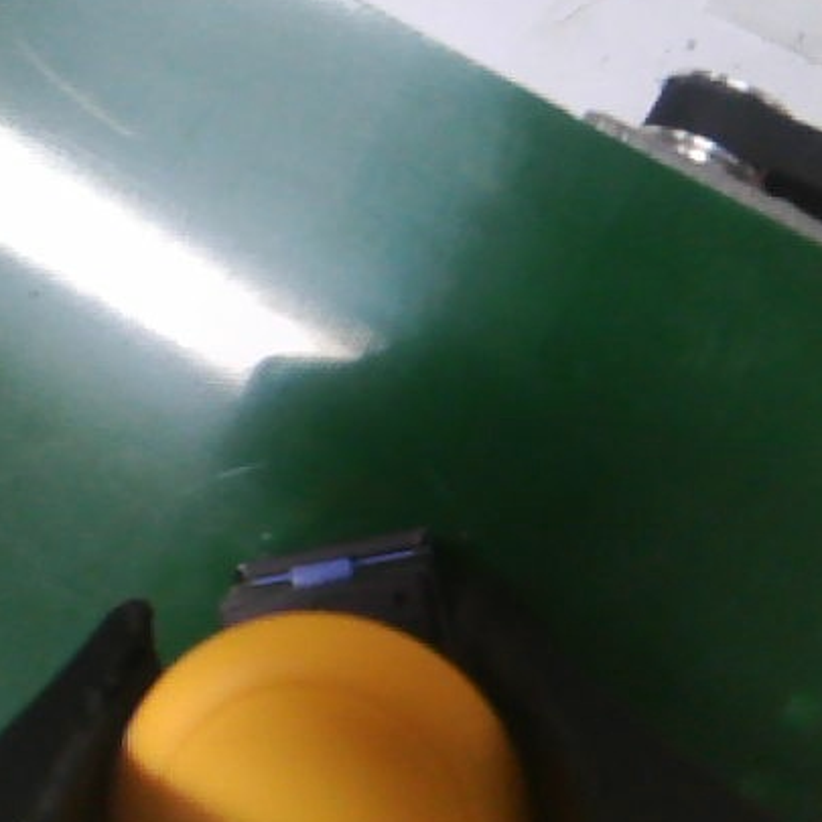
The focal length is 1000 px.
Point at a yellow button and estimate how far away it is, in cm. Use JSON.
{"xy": [321, 772], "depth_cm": 8.0}
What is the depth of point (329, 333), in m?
0.165
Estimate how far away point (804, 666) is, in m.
0.161
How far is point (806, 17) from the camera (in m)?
0.230
